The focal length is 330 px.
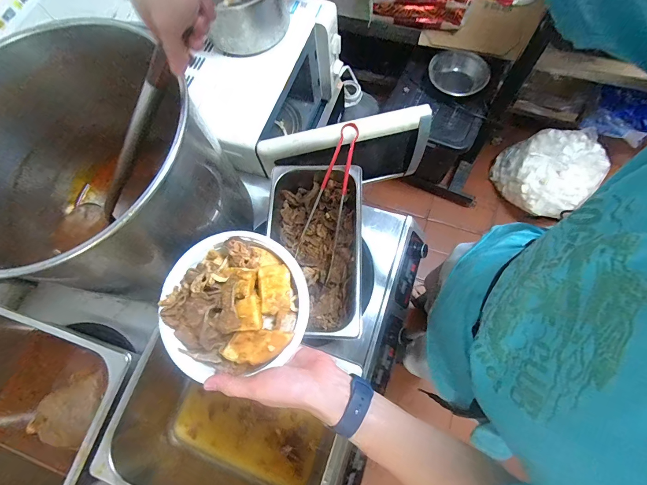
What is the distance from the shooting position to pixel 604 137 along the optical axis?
60.31 inches

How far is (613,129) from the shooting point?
4.903 feet

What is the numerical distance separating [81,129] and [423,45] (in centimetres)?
127.7

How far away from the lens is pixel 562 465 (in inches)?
10.15

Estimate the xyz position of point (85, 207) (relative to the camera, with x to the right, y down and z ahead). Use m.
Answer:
(-0.430, -0.062, 0.600)

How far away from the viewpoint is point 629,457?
0.208 metres

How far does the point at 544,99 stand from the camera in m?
1.486

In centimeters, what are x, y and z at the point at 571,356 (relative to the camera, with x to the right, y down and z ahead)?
(19.6, 9.1, 26.3)

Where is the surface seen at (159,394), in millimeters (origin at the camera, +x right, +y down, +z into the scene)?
(-297, 276, 600)

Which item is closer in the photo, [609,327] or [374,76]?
[609,327]

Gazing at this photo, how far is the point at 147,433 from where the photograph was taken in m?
0.562

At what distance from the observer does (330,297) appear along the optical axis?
634 millimetres

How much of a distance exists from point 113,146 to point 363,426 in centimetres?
65.3

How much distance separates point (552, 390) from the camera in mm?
276

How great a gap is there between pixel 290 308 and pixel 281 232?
283 millimetres

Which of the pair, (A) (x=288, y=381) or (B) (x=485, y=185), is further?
(B) (x=485, y=185)

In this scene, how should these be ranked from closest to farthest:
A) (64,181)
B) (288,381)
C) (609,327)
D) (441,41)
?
(609,327) → (288,381) → (64,181) → (441,41)

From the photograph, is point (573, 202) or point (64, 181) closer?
point (64, 181)

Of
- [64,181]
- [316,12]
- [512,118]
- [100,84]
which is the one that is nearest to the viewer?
[100,84]

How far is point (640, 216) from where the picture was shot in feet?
0.763

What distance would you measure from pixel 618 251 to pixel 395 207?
1399 mm

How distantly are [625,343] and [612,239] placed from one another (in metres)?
0.073

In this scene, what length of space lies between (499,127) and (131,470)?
1846mm
